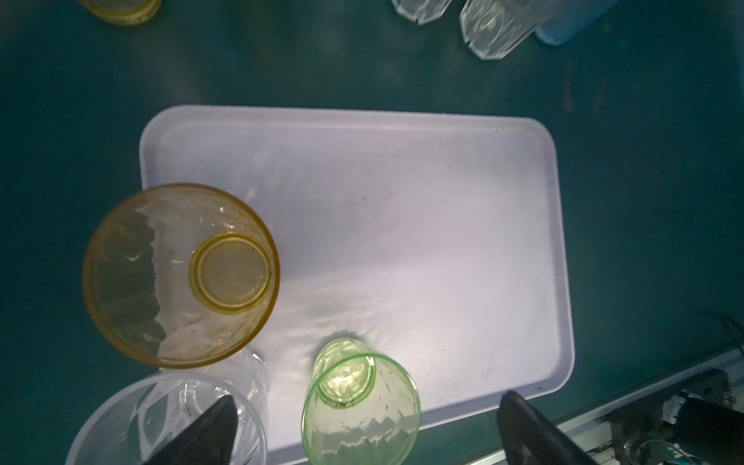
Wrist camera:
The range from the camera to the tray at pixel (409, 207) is 247mm.
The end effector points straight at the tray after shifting 43mm to the right and 14mm up.
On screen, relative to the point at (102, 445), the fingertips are higher.
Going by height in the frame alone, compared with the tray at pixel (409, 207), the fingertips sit lower.
